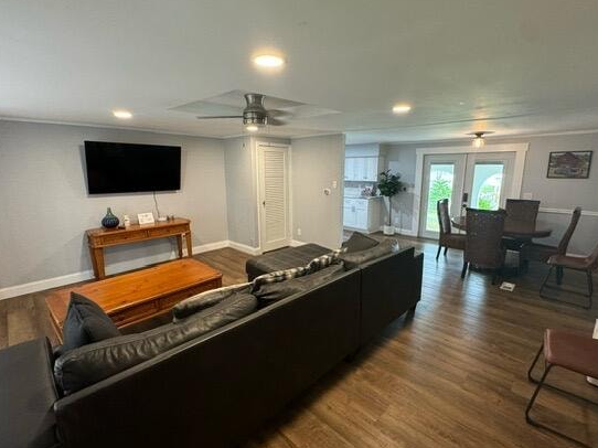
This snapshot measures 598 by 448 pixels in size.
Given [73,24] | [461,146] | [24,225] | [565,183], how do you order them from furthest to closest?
[461,146] > [565,183] > [24,225] > [73,24]

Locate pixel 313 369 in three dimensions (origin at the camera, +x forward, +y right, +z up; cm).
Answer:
(197, 11, -99)

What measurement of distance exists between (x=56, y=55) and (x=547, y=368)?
322 centimetres

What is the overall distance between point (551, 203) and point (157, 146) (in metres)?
6.52

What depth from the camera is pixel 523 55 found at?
1.40 metres

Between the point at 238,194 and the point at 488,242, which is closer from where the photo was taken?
the point at 488,242

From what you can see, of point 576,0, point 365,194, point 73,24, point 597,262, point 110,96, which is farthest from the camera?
point 365,194

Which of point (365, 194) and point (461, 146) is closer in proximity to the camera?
point (461, 146)

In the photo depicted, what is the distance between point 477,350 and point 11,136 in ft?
18.2

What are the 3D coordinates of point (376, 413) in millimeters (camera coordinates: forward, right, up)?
(1907, 525, -1262)

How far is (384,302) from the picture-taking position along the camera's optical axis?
2579mm

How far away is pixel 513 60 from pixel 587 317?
3135mm

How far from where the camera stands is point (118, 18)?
3.65ft

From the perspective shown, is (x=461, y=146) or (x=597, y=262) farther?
(x=461, y=146)

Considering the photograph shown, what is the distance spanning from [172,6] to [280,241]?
15.9ft

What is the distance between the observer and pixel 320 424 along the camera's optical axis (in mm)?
1840

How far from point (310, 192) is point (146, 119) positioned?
285 cm

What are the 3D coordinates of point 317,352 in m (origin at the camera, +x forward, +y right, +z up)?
(1.97, 0.13, -0.88)

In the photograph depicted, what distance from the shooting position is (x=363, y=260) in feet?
7.82

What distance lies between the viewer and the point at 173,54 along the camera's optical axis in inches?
58.1

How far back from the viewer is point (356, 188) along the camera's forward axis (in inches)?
283

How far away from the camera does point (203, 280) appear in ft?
9.70

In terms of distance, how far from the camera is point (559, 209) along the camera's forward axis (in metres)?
4.61
